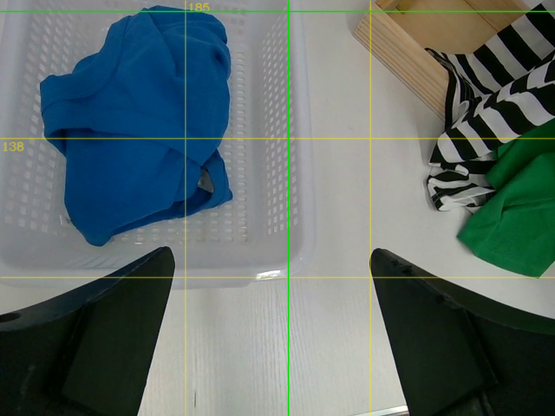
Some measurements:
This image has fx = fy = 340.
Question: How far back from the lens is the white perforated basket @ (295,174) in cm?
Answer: 32.5 cm

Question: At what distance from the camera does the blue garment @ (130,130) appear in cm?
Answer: 33.0 cm

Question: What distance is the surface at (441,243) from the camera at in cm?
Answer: 45.1 cm

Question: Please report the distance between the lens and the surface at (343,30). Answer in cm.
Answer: 50.0 cm

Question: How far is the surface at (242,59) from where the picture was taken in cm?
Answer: 44.2 cm

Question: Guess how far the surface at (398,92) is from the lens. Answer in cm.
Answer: 49.6 cm

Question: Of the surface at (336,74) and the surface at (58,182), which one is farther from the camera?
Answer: the surface at (336,74)

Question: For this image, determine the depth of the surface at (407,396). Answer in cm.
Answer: 10.9 cm

